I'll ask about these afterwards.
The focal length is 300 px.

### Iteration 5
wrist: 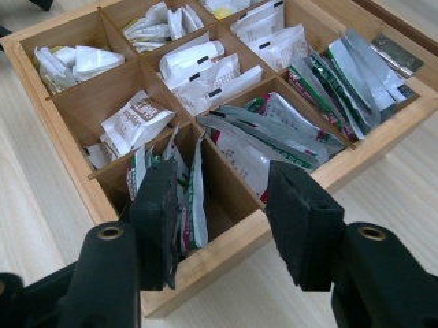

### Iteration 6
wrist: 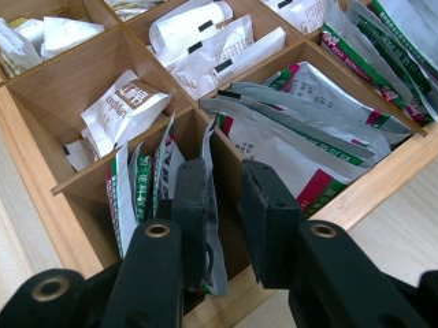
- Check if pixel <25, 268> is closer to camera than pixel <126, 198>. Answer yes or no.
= No.
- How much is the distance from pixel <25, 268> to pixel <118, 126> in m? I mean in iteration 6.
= 0.109
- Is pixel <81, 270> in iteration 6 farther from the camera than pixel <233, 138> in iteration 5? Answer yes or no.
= No.
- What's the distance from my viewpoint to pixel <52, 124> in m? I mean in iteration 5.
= 0.179
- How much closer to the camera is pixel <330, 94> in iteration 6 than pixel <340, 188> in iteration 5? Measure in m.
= 0.095
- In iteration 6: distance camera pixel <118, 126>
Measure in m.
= 0.149
